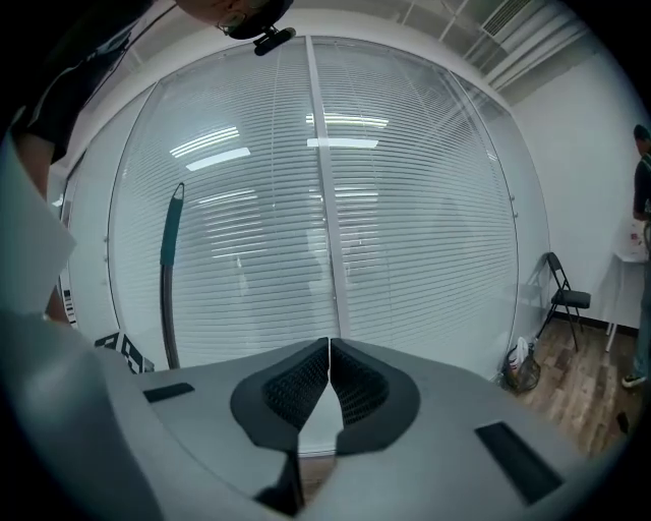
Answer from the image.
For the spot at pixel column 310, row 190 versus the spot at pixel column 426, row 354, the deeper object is the spot at pixel column 426, row 354.
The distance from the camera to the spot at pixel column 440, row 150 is 466mm.
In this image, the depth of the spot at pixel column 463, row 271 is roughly 494mm.
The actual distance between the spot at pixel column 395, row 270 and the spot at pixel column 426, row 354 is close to 390mm.
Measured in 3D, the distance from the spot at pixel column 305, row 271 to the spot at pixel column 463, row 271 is 604mm.
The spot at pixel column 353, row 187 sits 443mm from the camera.
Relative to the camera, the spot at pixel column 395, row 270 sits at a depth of 467mm.
